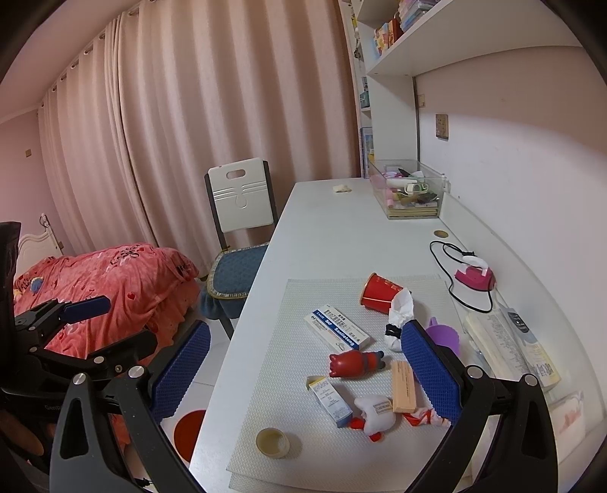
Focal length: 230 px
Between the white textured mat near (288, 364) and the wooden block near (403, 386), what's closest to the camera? The wooden block is the nearer one.
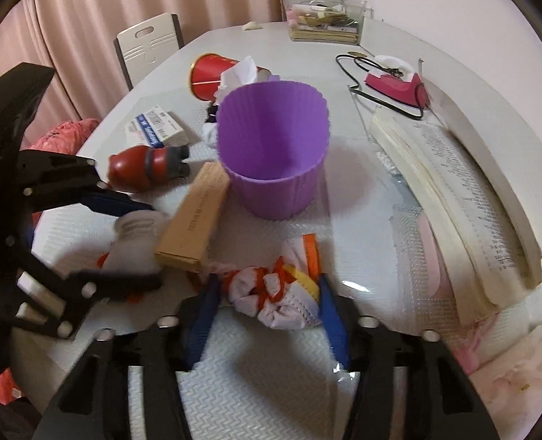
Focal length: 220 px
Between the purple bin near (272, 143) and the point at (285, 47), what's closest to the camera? The purple bin near (272, 143) is the nearer one.
